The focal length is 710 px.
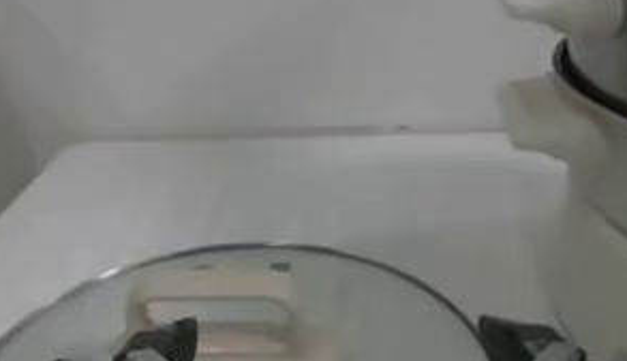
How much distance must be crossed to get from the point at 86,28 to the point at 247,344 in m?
0.43

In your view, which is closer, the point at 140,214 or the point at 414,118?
the point at 140,214

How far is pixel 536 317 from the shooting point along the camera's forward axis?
1.359 feet

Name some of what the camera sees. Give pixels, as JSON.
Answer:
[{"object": "glass lid", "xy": [236, 310]}]

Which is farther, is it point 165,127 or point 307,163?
point 165,127

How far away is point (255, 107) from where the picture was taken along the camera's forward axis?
68.4cm

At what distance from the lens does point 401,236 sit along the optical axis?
506mm

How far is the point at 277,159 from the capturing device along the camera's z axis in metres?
0.64

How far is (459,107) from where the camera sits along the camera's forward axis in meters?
0.67

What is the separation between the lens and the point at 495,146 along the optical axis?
63.9 cm

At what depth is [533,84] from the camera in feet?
1.20

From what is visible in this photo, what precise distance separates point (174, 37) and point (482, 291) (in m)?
0.38

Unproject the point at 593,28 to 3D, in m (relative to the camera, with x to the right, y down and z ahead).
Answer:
(0.116, -0.063, 0.291)

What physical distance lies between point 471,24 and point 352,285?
1.007 ft

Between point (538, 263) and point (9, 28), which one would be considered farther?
point (9, 28)

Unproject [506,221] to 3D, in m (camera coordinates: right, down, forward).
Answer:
(0.141, 0.030, 0.518)

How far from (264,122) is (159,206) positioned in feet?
0.53

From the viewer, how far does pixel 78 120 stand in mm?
703
